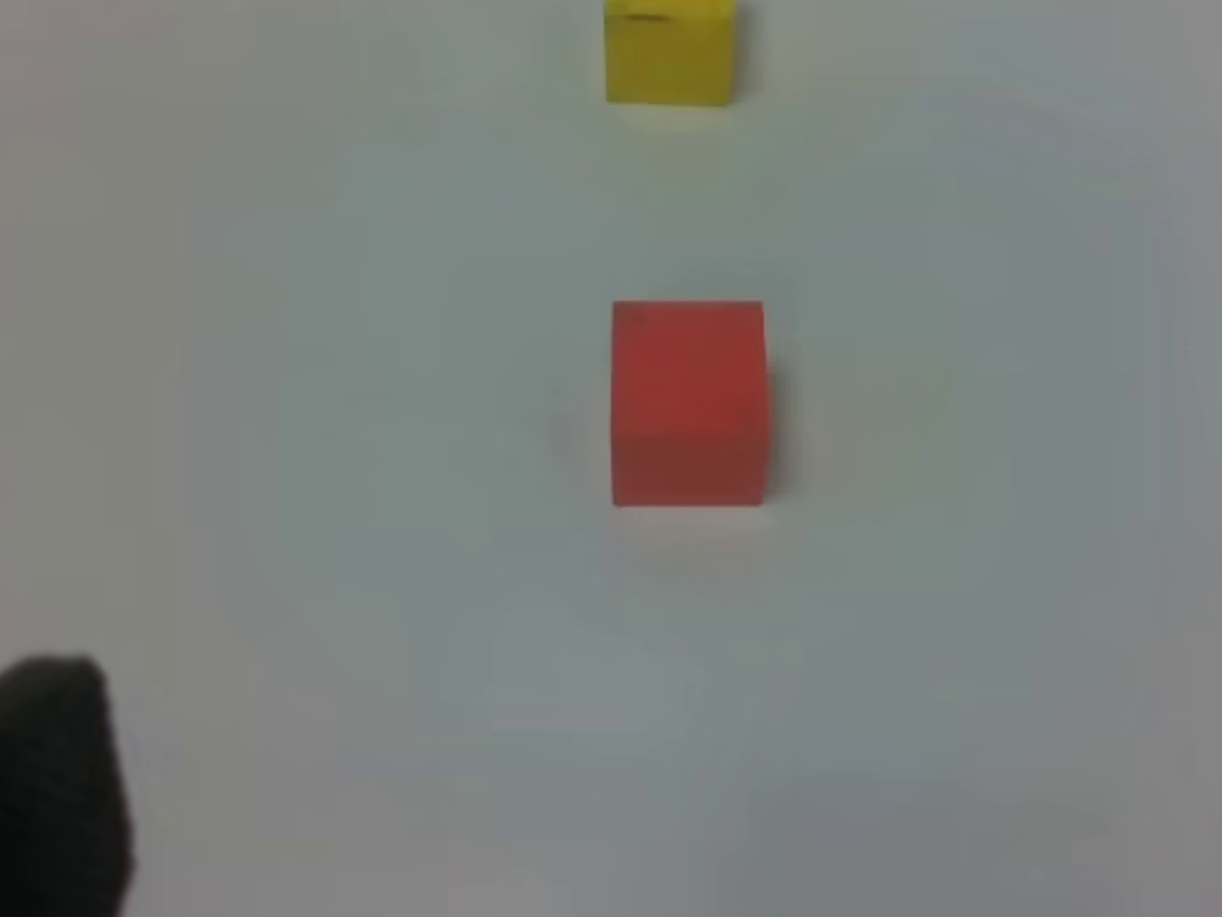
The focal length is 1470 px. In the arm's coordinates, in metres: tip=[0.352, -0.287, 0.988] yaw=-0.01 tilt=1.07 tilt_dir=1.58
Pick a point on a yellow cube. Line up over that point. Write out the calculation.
Yellow cube: at (672, 13)
Spot straight below the gripper: below the picture
Offset right in the picture ≈ 0.007 m
Offset up in the picture ≈ 0.304 m
Picture right, in the arm's axes = (cos(yaw), sin(yaw)) = (cos(-0.01), sin(-0.01)) = (1.000, -0.010)
Picture up, in the arm's axes = (-sin(yaw), cos(yaw)) = (0.010, 1.000)
Move = offset right × picture right + offset up × picture up = 0.007 × (1.000, -0.010) + 0.304 × (0.010, 1.000) = (0.010, 0.304) m
New position = tip + move = (0.352, -0.287) + (0.010, 0.304) = (0.362, 0.017) m
Distance to move = √(0.010² + 0.304²) = 0.304 m
Already lined up (within 0.02 m)? 0.304 ≥ 0.02, so no
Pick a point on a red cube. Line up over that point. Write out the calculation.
Red cube: at (687, 403)
Spot straight below the gripper: below the picture
Offset right in the picture ≈ 0.007 m
Offset up in the picture ≈ 0.163 m
Picture right, in the arm's axes = (cos(yaw), sin(yaw)) = (cos(-0.01), sin(-0.01)) = (1.000, -0.010)
Picture up, in the arm's axes = (-sin(yaw), cos(yaw)) = (0.010, 1.000)
Move = offset right × picture right + offset up × picture up = 0.007 × (1.000, -0.010) + 0.163 × (0.010, 1.000) = (0.009, 0.163) m
New position = tip + move = (0.352, -0.287) + (0.009, 0.163) = (0.361, -0.124) m
Distance to move = √(0.009² + 0.163²) = 0.163 m
Already lined up (within 0.02 m)? 0.163 ≥ 0.02, so no
